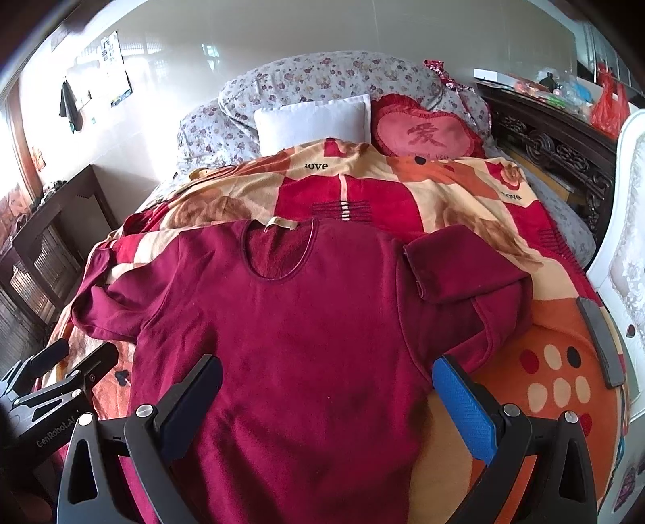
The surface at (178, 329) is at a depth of 28.0 cm.
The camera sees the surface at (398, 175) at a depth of 49.7 cm.
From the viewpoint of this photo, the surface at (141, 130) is 94.6 cm away.
